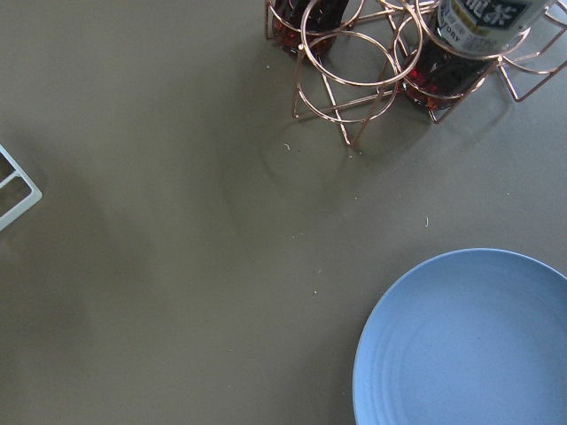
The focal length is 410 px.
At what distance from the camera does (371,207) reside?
0.38 meters

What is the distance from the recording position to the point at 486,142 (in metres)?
0.40

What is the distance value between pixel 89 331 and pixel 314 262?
199 millimetres

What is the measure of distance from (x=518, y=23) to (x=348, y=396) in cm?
30.1

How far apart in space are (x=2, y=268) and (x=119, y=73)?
0.21 m

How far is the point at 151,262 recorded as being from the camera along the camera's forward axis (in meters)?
0.36

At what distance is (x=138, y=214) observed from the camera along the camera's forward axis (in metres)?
0.37

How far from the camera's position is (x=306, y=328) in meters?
0.35

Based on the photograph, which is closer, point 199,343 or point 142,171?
point 199,343

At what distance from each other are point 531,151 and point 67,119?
0.44 metres

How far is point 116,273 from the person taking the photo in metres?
0.35

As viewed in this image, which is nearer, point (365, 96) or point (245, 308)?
point (245, 308)

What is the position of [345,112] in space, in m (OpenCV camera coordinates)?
(0.059, -0.099, 0.398)

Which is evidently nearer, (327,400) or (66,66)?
(327,400)

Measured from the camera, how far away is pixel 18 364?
1.100ft

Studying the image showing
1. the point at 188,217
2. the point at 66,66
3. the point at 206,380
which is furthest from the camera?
the point at 66,66

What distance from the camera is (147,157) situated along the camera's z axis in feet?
1.25

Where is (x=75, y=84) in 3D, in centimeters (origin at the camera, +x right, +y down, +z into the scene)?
(-19.9, -12.5, 39.2)

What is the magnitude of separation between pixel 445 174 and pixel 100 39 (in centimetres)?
35.9

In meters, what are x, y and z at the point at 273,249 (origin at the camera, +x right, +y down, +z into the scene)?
(-0.009, 0.031, 0.366)

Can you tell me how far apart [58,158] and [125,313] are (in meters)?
0.16

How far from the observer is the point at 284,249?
1.204 ft

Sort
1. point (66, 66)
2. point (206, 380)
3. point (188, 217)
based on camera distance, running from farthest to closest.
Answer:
point (66, 66) → point (188, 217) → point (206, 380)
